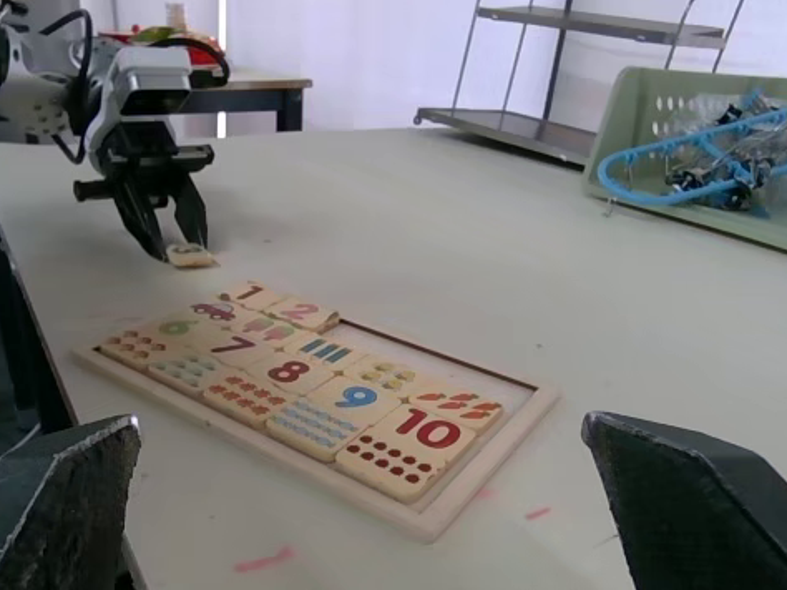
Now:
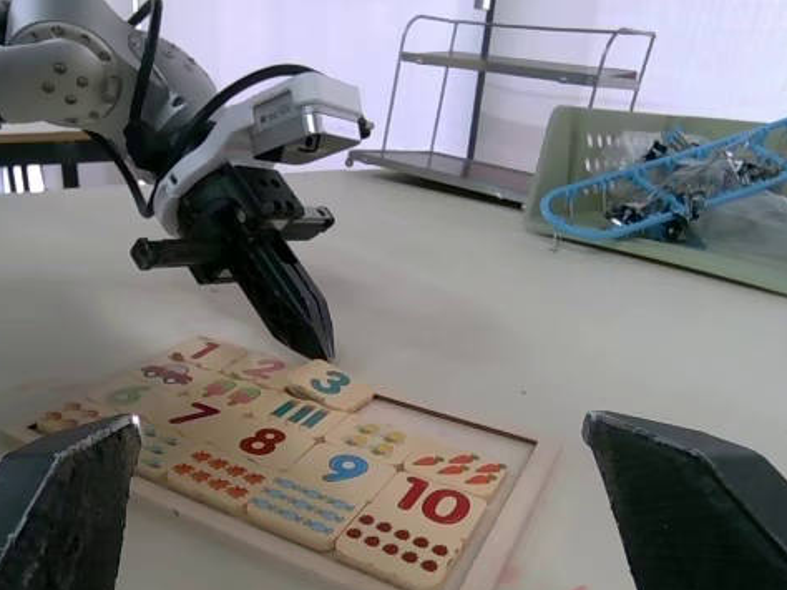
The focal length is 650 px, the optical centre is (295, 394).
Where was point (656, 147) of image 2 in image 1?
[731, 110]
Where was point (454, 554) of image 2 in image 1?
[436, 471]
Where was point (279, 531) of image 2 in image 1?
[291, 443]
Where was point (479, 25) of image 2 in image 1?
out of view
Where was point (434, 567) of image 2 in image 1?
[416, 480]
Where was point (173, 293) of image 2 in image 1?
[232, 242]
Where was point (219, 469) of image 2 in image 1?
[248, 391]
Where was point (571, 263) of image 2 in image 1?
[622, 228]
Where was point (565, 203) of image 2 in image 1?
[624, 167]
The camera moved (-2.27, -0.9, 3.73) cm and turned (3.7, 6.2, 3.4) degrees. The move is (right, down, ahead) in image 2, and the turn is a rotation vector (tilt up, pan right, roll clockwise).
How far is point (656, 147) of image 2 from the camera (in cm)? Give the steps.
Match in image 1: (731, 110)
Lens distortion: too large to triangulate
Estimated depth ≈ 62.8 cm
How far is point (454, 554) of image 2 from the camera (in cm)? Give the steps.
Match in image 1: (436, 471)
Lens distortion: small
Without the rotation = (436, 471) rotated by (-3.7, -6.2, -3.4) degrees = (370, 506)
Shift in x = 370 - 454 = -84 px
Pixels from centre = 370 - 295 = 75 px
Depth = (focal length × move right - pixels from centre × move ahead) / shift = (650 × (-2.27) - 75 × 3.73) / (-84) = (-1475.5 - 279.75) / (-84) = -1755.25 / (-84) = 20.9 cm
